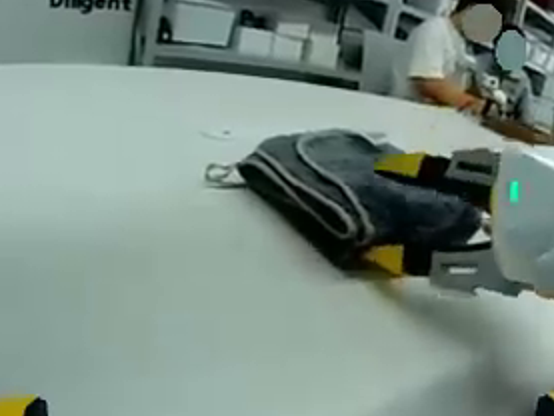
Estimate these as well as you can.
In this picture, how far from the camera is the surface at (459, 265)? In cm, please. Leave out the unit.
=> 26.2
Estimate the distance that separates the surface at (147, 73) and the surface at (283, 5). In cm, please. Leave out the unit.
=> 223.9
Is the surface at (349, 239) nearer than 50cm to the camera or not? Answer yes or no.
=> yes
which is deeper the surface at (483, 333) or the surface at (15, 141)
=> surface at (15, 141)
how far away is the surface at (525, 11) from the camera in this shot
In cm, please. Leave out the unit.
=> 310.9
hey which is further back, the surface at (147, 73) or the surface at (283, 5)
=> surface at (283, 5)
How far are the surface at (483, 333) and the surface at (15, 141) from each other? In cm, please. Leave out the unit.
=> 51.1
